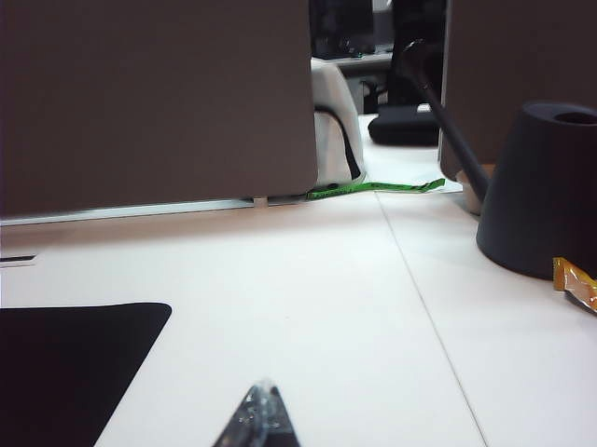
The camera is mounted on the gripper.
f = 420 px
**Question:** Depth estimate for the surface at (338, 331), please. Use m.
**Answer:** 0.414 metres.

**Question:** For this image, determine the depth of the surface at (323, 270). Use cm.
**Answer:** 52.1 centimetres.

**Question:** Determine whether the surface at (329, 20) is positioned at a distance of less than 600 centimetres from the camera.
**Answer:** Yep.

